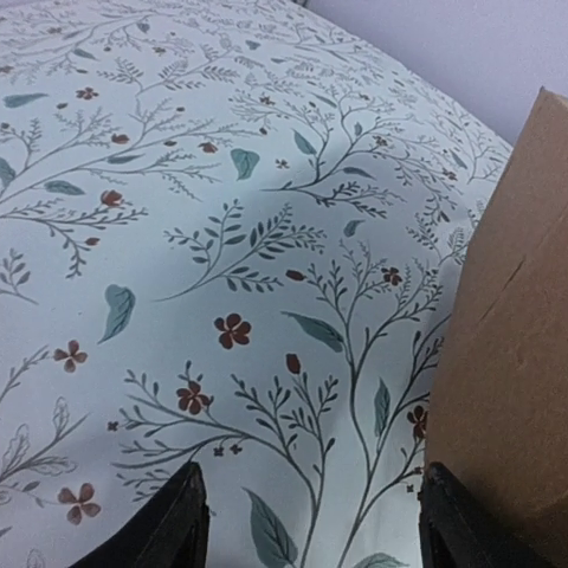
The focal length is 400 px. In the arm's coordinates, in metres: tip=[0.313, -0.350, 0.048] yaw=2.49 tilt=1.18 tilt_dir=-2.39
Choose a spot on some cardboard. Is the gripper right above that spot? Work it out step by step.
Cardboard: pixel (561, 407)
Spot straight below the gripper: (261, 509)
Gap right in the picture ≈ 0.029 m
Gap up in the picture ≈ 0.003 m
Picture right, in the arm's axes = (cos(yaw), sin(yaw)) = (cos(2.49), sin(2.49)) = (-0.795, 0.606)
Picture up, in the arm's axes = (-sin(yaw), cos(yaw)) = (-0.606, -0.795)
Move = gap right · picture right + gap up · picture up = 0.029 · (-0.795, 0.606) + 0.003 · (-0.606, -0.795) = (-0.025, 0.015) m
New position = tip + move = (0.313, -0.350) + (-0.025, 0.015) = (0.288, -0.335) m
Length of the move = √((-0.025)² + 0.015²) = 0.029 m
Lined up (within 0.02 m)? 0.029 ≥ 0.02, so no
